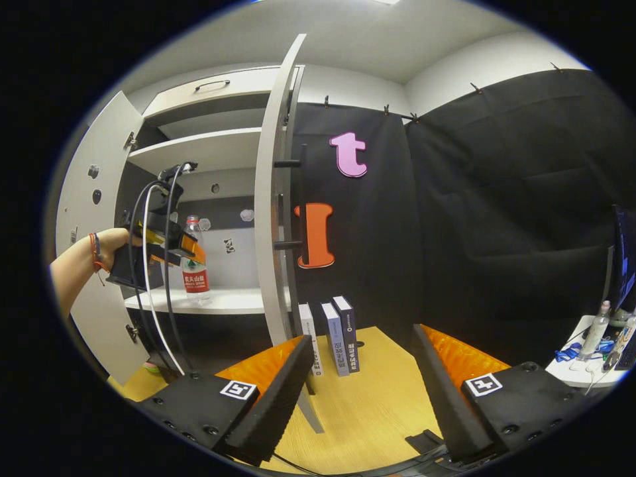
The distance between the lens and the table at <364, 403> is 396 millimeters.
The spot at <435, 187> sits 932 millimeters from the camera.
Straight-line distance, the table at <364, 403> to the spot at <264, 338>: 400 millimeters.
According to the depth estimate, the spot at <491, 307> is 623 millimeters from the camera.
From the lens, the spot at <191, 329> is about 661 millimeters away.
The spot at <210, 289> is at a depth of 638 millimeters.
